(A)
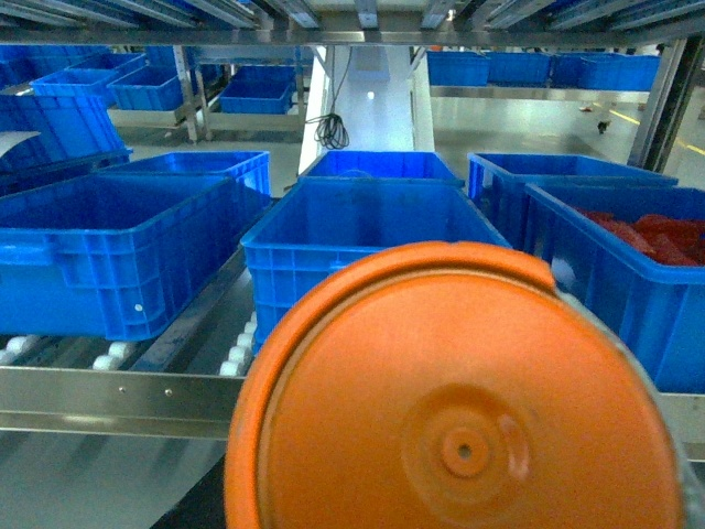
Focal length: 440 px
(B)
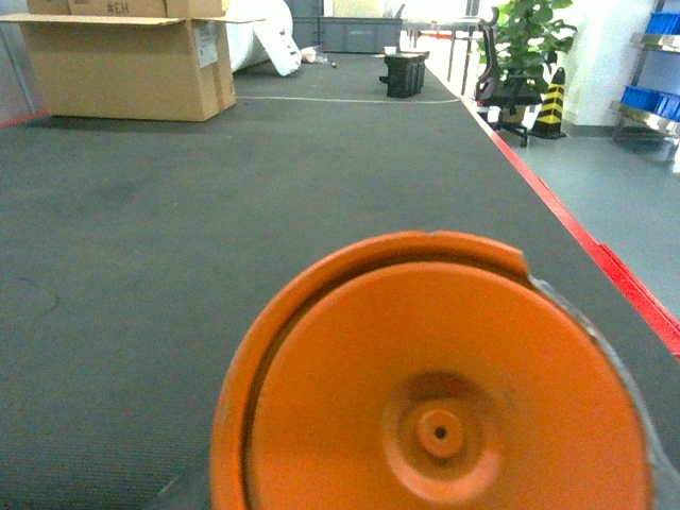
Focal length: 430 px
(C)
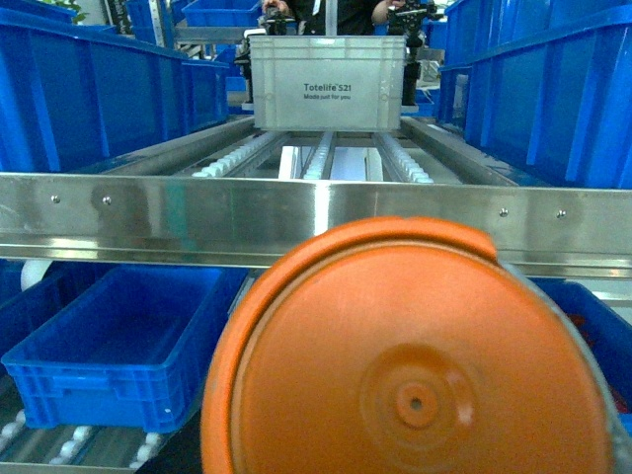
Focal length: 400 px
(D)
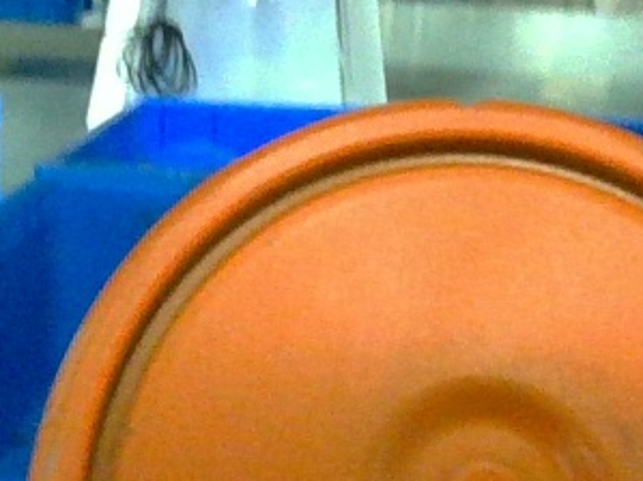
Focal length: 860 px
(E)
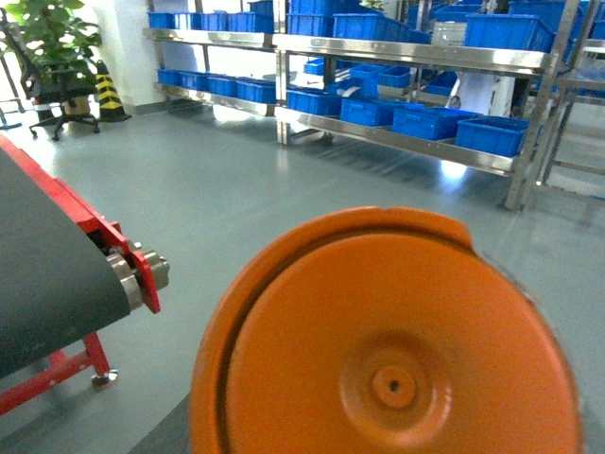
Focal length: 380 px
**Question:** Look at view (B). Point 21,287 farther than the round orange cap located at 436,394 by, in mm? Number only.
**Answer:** 417

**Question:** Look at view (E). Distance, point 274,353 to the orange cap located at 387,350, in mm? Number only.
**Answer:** 25

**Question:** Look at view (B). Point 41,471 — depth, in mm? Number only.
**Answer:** 311

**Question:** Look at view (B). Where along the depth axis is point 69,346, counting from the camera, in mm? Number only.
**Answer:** 412

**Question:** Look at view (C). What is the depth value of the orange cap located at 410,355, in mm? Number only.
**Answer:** 79

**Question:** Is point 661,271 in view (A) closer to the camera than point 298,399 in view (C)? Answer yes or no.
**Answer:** No.

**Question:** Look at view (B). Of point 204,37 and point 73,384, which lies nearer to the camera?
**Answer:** point 73,384

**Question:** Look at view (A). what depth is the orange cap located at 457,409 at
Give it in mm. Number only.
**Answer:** 141

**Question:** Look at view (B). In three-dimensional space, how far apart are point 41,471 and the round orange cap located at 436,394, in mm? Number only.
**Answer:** 357

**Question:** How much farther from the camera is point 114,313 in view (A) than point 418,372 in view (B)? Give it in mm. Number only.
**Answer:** 525

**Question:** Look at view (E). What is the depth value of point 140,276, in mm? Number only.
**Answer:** 521

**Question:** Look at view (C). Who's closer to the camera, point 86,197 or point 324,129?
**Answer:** point 86,197

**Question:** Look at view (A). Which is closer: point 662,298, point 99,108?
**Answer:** point 662,298

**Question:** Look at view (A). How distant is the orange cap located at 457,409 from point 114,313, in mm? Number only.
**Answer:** 587

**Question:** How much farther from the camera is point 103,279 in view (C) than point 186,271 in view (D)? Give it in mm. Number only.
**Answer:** 946

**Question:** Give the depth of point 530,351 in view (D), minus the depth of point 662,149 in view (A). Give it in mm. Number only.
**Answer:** -1012

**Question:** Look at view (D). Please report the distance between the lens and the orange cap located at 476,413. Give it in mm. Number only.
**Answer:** 84

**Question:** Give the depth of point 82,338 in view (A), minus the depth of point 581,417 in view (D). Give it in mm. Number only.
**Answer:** 563

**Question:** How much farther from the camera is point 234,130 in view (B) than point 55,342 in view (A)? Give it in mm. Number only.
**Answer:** 454

